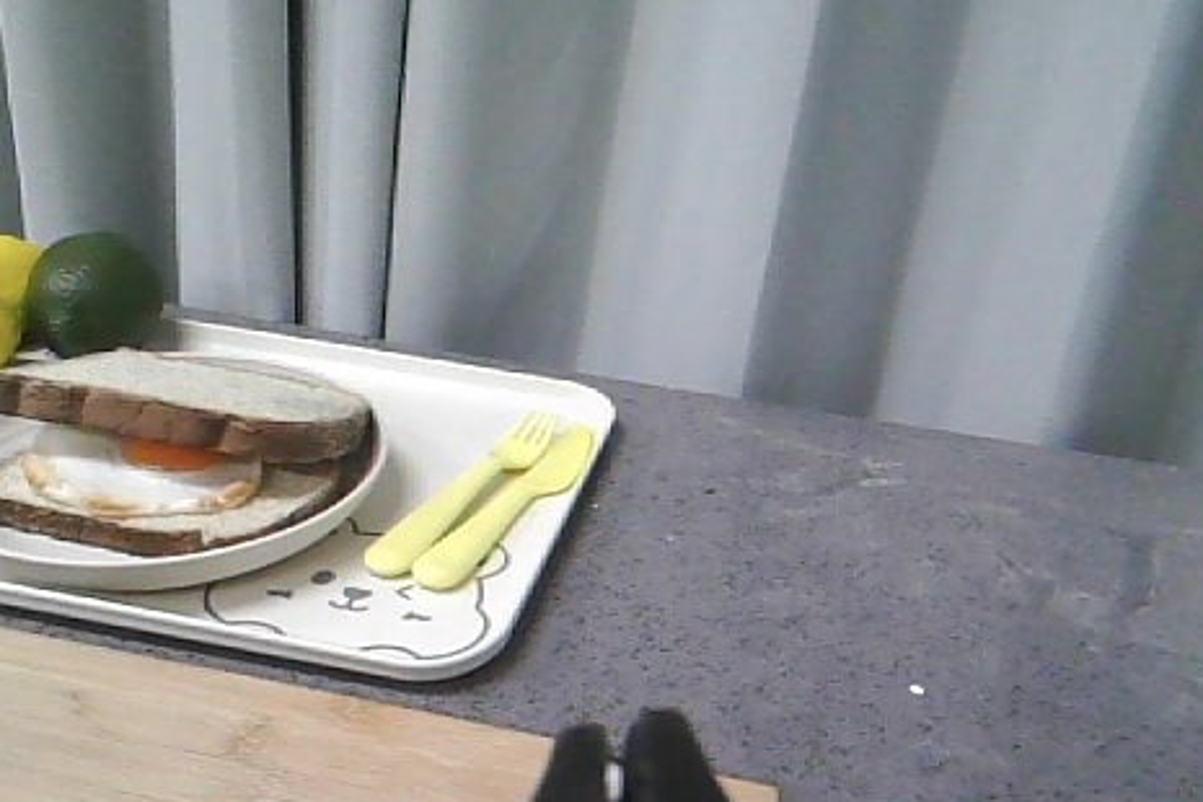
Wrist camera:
**If the camera pans right, will the sandwich drift toward the middle of the frame?
a. no b. yes**
a

**If the robot turns its camera a little to the right, does the sandwich move toward the middle of the view?
a. yes b. no**
b

**If the image centre were the origin and the x-axis pointed left, would the white rectangular tray at (311, 606)'s x value be negative or positive?
a. positive b. negative**
a

